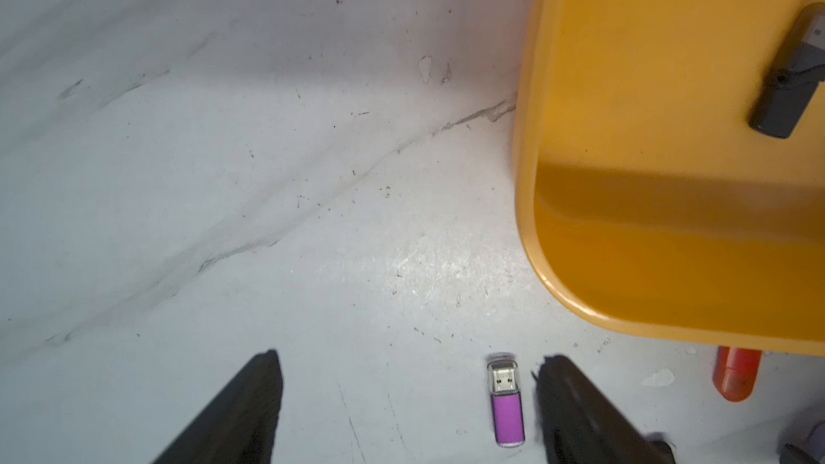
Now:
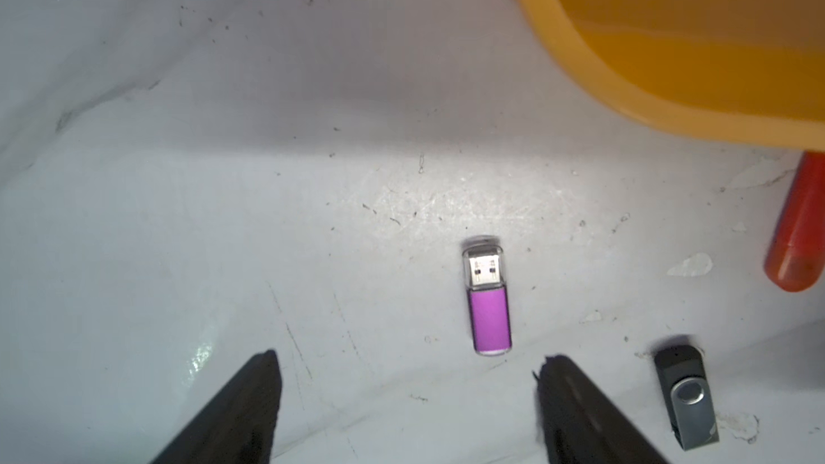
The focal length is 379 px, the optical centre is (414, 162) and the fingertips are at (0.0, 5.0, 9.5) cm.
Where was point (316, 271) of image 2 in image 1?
[376, 376]
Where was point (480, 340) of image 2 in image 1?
[500, 434]
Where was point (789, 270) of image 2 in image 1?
[730, 384]
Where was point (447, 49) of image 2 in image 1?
[478, 227]
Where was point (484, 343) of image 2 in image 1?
[503, 437]
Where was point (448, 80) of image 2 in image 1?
[478, 246]
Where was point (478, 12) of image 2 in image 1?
[499, 204]
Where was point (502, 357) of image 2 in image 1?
[517, 448]
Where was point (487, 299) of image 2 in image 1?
[506, 402]
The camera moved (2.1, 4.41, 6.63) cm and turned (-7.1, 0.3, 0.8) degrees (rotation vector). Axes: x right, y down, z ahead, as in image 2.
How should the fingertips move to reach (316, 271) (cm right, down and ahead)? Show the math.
Match in image 1: (376, 376)
Lens distortion: small
Without the rotation = (376, 376) rotated by (7.1, -0.3, -0.8) degrees = (379, 318)
Parallax in x = 379 - 316 = 63 px
Pixels from centre = 379 - 414 = -35 px
Depth = (focal length × move right - pixels from centre × move ahead) / parallax = (379 × 2.1 - (-35) × 6.63) / 63 = (795.9 - (-232.05)) / 63 = 1027.95 / 63 = 16.3 cm
Right of the camera ≈ -4.2 cm
Down from the camera ≈ 4.4 cm
From the fingertips = (right, down, depth) - fingertips = (-4.2, 4.4, 16.3) - (0.0, 5.0, 9.5) = (-4.2, -0.6, 6.8) cm
Would closing now pinch that exact spot? no
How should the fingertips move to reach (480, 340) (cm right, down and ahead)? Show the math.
Match in image 1: (500, 434)
Lens distortion: small, but non-square pixels can throw off triangulation
Depth ≈ 16.7 cm
Right of the camera ≈ 2.9 cm
Down from the camera ≈ 7.4 cm
From the fingertips = (right, down, depth) - fingertips = (2.9, 7.4, 16.7) - (0.0, 5.0, 9.5) = (2.9, 2.4, 7.2) cm
Would closing now pinch that exact spot? no
